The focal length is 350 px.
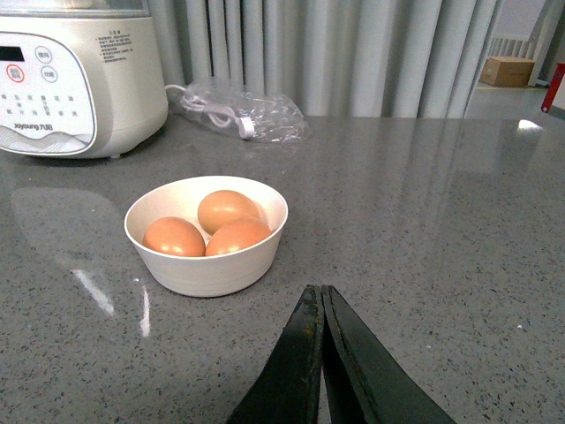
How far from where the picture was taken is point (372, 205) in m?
0.370

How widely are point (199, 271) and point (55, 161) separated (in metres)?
0.356

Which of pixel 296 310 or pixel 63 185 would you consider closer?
pixel 296 310

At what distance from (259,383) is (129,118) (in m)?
0.441

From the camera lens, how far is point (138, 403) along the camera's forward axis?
183mm

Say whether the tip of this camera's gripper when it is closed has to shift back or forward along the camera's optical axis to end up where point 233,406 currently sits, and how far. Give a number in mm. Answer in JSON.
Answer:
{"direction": "forward", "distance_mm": 82}

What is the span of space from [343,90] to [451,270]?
497 millimetres

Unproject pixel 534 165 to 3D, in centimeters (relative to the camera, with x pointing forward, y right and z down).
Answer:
(47.4, 34.2, -6.9)

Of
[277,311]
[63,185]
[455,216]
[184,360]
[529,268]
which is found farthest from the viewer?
[63,185]

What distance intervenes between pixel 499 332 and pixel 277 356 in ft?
0.711

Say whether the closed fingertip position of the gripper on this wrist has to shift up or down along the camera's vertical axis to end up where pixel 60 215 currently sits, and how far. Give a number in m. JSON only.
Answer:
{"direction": "up", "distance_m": 0.024}

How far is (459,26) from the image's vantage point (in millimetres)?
589

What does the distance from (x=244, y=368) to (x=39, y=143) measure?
37.8 centimetres

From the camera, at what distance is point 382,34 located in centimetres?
60.0

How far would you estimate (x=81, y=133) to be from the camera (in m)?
0.404

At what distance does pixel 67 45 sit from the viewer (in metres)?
0.359

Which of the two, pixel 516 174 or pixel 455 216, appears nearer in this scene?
pixel 455 216

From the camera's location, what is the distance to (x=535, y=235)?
327mm

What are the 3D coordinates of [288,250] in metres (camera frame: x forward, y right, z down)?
(0.299, 0.004, 0.029)

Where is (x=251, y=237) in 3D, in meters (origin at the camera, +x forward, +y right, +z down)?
(0.243, -0.022, 0.014)

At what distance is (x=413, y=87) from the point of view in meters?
0.656

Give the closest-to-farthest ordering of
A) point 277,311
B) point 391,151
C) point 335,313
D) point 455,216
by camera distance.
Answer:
point 335,313
point 277,311
point 455,216
point 391,151

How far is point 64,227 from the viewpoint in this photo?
324mm

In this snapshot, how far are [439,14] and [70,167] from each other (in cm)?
62.3

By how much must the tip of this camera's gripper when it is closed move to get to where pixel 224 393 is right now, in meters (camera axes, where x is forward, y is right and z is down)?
(0.088, -0.040, 0.073)

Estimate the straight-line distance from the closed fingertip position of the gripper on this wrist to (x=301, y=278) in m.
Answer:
0.170

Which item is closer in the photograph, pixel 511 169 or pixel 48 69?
pixel 48 69
